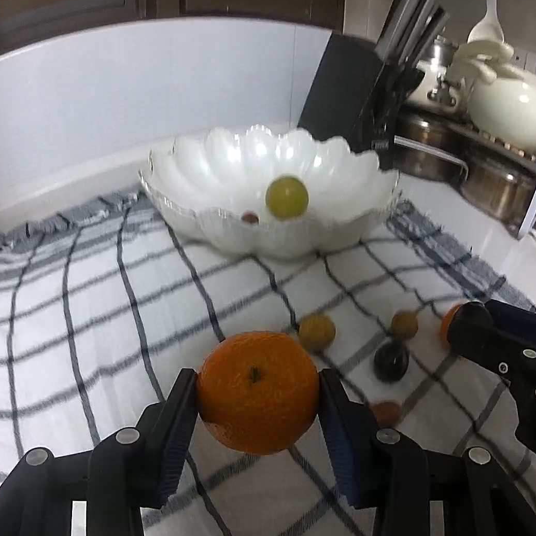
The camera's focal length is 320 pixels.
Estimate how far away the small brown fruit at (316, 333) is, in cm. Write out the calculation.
Real span ≈ 2.6 cm
Edge pixels: (310, 314), (322, 350)
Apparent span = √((322 - 310)² + (350 - 314)²) = 38 px
Depth = focal length × real span / apparent span = 320 × 2.6 / 38 = 21.9 cm
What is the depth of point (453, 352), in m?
0.220
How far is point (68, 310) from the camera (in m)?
0.245
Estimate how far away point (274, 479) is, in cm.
15.7
